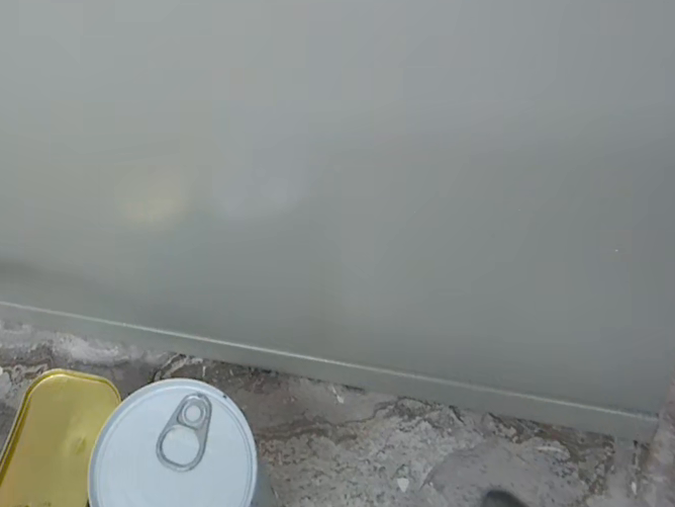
Less than 78 cm from the camera: is that where the spot at <56, 437> is? Yes or no?
yes

Estimate depth: the spot at <282, 107>. A rough figure will do.
about 24 cm

Is the spot at <528, 446> less than 89 cm from the camera? Yes or no?
yes

What's the length of the vector from the spot at <56, 437> to the spot at <528, 446>? A rough figure will do.
about 22 cm

how about the spot at <475, 66>, is it farther than 30 cm from the camera
Yes or no?
no

What's the z-distance of the spot at <481, 391> from the camera? A rough figure will do.
about 36 cm

Could you check which is nearer to the camera, the spot at <534, 400> or the spot at <189, 447>?
the spot at <189, 447>

How far is it from the spot at <481, 391> over to the spot at <189, 447>? A rough figure will do.
about 14 cm

